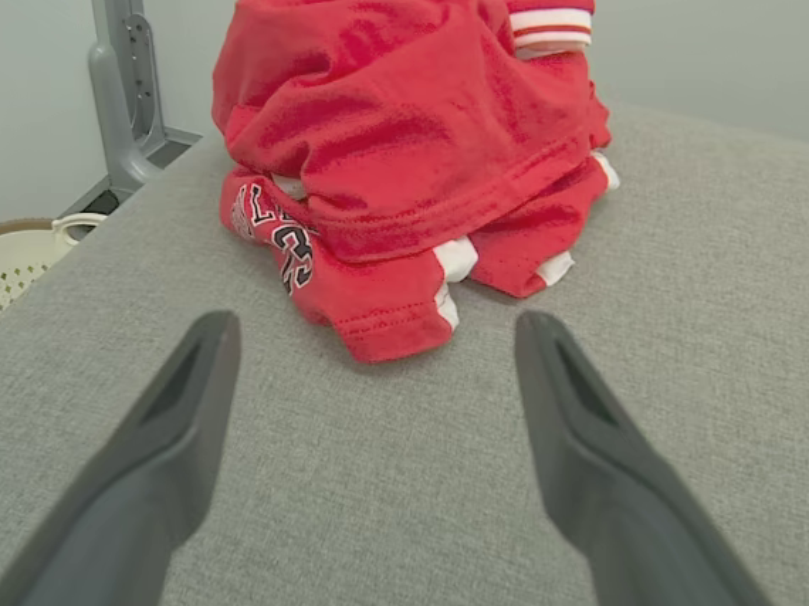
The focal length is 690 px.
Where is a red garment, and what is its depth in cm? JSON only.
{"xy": [386, 107], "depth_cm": 27.9}
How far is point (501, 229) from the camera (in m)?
0.32
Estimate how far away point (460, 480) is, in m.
0.24
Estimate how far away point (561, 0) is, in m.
0.35
